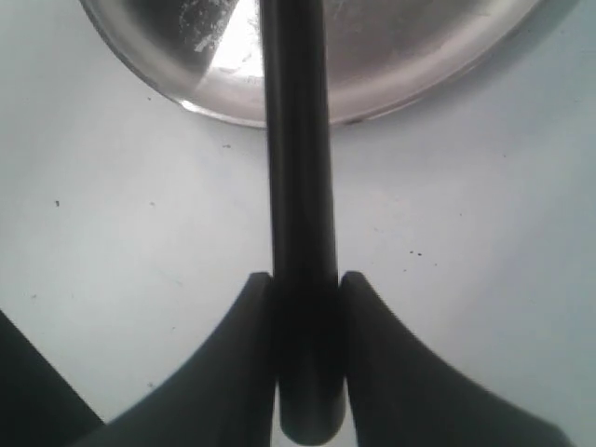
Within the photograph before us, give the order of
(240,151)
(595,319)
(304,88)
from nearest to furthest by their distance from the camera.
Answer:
(304,88), (595,319), (240,151)

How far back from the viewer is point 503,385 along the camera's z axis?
202 millimetres

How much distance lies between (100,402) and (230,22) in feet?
0.72

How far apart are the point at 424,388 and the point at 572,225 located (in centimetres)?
16.2

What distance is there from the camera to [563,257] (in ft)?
0.65

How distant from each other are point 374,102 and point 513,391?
0.14 m

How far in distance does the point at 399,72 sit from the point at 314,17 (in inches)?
4.70

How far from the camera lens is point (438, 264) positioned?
0.21 meters

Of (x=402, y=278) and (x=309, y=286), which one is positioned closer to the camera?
(x=309, y=286)

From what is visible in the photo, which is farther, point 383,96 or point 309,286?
point 383,96

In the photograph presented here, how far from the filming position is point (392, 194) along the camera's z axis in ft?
0.71

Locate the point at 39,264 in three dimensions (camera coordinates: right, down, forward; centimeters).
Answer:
(-15.1, 3.6, 27.2)

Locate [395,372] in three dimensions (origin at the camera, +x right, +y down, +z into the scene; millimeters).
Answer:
(16, 27, 74)

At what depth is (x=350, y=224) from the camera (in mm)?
222

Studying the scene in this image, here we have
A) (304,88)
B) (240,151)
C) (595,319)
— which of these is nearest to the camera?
(304,88)

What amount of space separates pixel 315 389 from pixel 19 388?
0.27m

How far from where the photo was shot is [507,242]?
0.20 m

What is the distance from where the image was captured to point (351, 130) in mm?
223

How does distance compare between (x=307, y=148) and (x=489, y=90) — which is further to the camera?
(x=489, y=90)

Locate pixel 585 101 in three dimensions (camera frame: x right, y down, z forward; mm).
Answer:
(122, -43, 197)

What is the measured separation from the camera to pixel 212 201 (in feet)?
0.79

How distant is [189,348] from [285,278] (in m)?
0.16

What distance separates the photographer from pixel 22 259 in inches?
10.86
